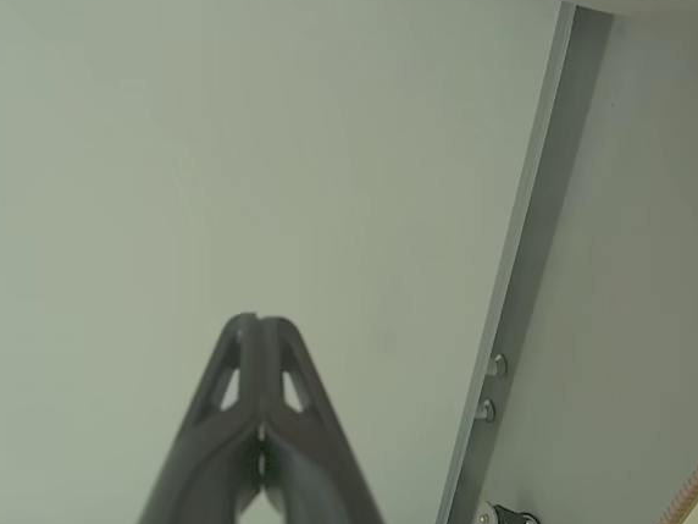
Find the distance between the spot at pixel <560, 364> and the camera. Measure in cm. 84.0 cm, roughly.
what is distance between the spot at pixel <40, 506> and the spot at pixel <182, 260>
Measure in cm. I'd say 46.1 cm.
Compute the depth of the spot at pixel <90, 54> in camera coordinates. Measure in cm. It's 60.8 cm away.
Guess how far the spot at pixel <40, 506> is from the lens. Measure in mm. Close to 828 mm.
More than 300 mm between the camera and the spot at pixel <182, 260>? Yes.
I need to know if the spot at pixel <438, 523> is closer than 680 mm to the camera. No.
